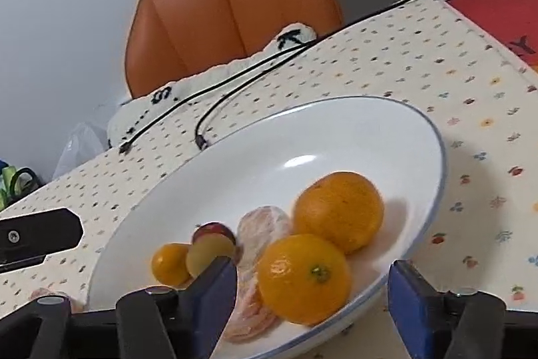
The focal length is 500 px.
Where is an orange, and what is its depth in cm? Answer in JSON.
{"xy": [304, 276], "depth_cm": 19.4}
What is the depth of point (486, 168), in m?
0.254
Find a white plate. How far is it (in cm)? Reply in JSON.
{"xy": [379, 138], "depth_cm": 27.9}
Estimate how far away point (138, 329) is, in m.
0.078
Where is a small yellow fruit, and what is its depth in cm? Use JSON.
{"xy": [216, 243], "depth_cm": 26.3}
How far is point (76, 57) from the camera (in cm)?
170.0
